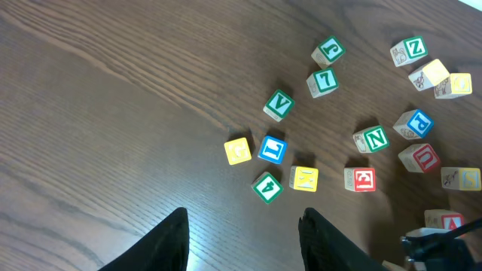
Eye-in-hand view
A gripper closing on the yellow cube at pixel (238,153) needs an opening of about 30 millimeters.
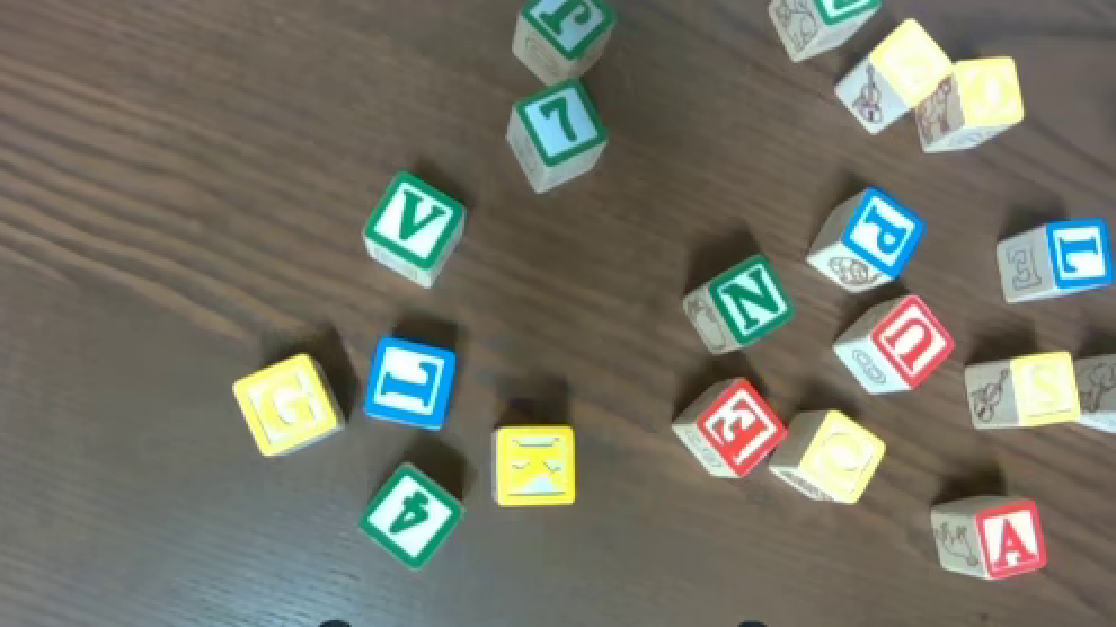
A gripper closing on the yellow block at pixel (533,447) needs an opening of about 30 millimeters.
